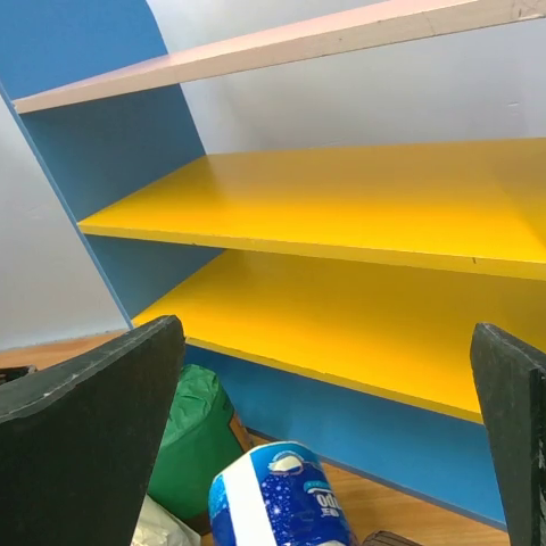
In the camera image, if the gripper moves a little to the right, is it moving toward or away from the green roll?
away from
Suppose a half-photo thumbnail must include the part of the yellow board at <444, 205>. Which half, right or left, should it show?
right
